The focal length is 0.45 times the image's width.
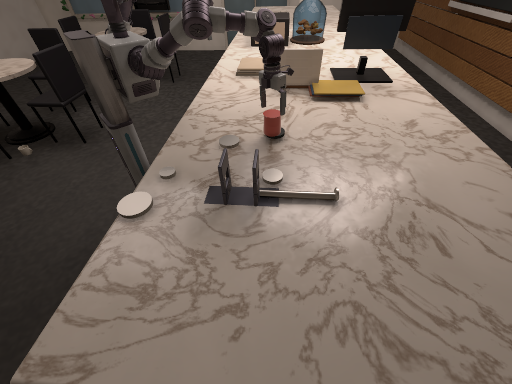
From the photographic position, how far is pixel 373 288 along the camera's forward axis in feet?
1.922

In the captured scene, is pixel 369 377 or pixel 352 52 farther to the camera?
pixel 352 52

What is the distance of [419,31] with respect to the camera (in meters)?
4.310

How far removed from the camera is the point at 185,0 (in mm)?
766

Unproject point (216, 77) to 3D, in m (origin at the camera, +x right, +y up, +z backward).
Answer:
(-0.278, 0.807, -1.699)

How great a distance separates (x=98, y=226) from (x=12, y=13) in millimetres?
6156

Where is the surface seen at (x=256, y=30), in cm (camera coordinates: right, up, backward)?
(0.2, 55.4, -82.8)

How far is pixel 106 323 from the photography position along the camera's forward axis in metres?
0.544

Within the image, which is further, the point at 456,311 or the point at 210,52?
the point at 210,52

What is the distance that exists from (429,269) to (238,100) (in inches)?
47.50

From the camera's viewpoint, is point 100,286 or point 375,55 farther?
point 375,55

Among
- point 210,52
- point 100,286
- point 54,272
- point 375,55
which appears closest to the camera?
point 100,286

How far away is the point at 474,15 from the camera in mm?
3092

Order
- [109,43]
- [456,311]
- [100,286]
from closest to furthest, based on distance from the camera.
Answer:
[456,311], [100,286], [109,43]

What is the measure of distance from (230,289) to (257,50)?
2.209m

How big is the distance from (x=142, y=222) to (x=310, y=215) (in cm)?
52.8

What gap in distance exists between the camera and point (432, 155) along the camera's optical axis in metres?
0.970

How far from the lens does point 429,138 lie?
1.061 metres

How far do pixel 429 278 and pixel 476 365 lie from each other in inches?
7.04

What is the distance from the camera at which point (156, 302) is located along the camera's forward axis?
0.575 meters

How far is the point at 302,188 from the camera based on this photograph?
849 mm

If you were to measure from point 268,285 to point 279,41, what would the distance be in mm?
789

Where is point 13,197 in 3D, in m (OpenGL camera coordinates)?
(-2.190, -0.050, -2.178)
